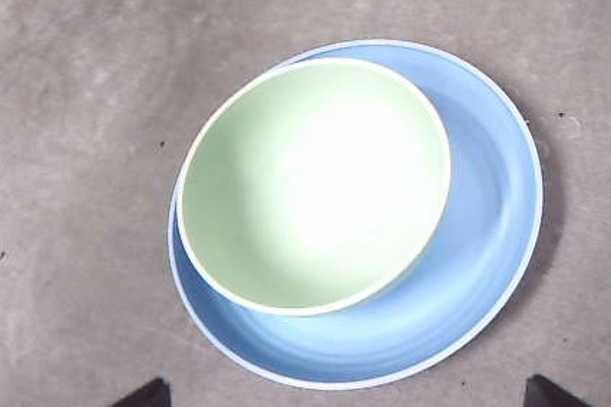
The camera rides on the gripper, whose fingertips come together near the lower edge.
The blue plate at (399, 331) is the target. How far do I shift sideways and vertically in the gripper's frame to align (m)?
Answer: 0.027 m to the right; 0.088 m down
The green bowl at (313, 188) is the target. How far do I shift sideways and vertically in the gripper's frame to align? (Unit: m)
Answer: 0.019 m to the left; 0.034 m down
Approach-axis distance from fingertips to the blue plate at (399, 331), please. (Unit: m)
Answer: around 0.183 m
